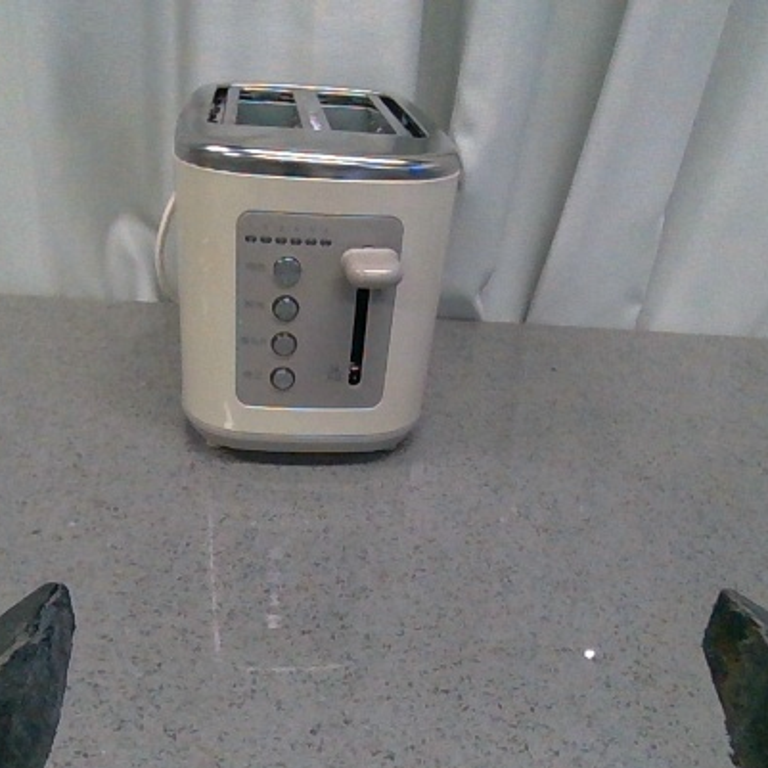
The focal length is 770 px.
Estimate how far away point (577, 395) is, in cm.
59.9
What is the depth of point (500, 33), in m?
0.555
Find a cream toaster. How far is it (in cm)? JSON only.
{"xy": [315, 190], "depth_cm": 38.6}
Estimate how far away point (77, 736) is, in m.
0.307
